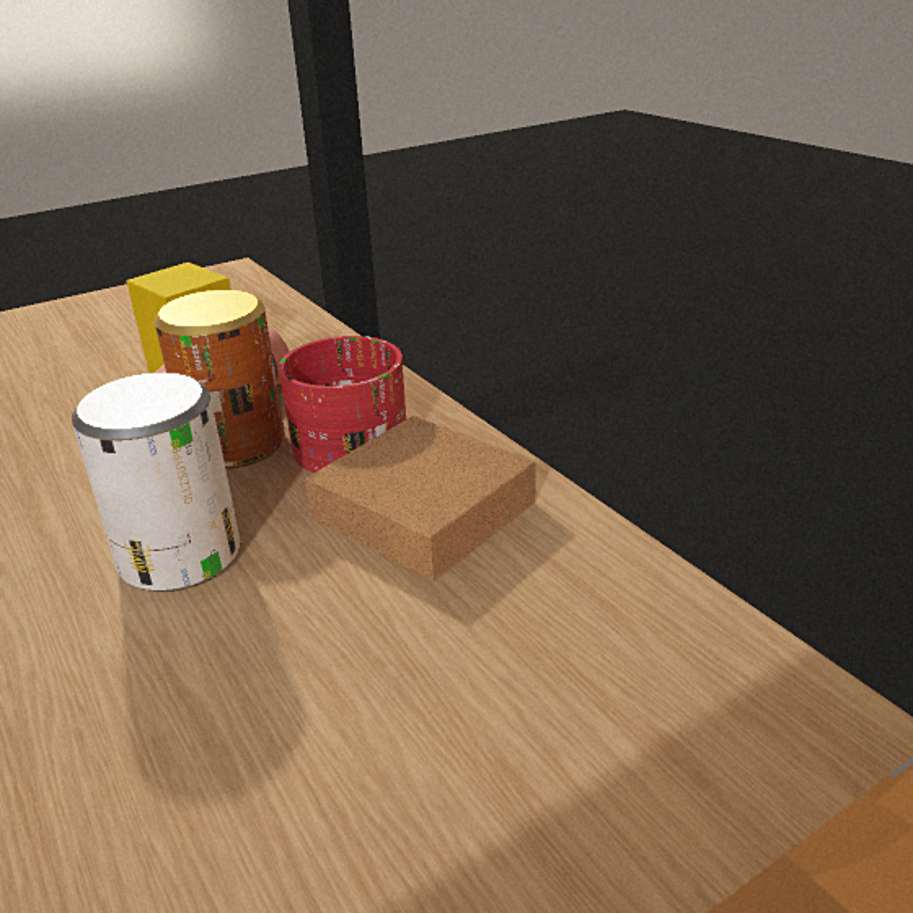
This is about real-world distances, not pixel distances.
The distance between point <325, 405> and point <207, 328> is 90 mm.
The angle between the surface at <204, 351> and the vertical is 0°.
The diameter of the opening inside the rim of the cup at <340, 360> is 79 mm.
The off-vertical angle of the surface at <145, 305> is 0°.
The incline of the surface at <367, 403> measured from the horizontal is 90°.
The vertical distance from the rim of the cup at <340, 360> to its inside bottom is 66 mm.
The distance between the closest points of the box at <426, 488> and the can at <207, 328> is 81 mm.
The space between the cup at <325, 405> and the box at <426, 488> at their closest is 5 mm.
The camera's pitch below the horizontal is 31°.
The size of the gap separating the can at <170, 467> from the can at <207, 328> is 62 mm.
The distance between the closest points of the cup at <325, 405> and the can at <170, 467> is 79 mm.
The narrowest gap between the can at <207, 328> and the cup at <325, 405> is 7 mm.
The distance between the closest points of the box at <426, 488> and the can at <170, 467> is 47 mm.
